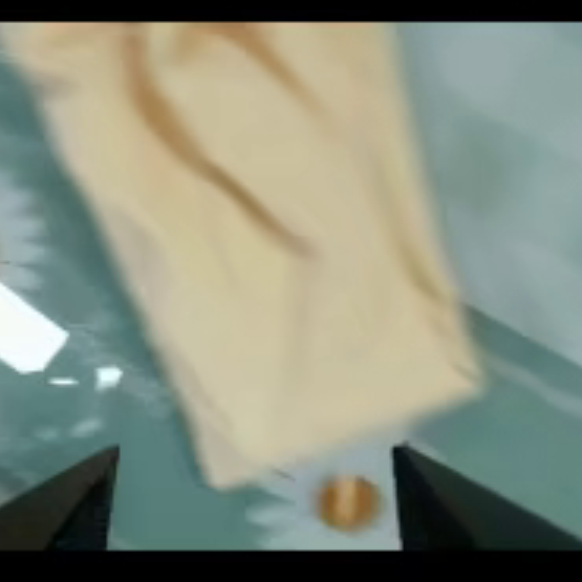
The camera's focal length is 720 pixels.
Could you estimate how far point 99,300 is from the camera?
Around 45.4 cm.

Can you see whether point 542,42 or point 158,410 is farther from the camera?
Point 158,410.

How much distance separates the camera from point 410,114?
Around 35.1 cm.

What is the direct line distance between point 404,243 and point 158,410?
Around 19.7 cm.

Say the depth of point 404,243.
Around 36.3 cm.

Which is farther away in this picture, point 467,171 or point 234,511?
Point 234,511.

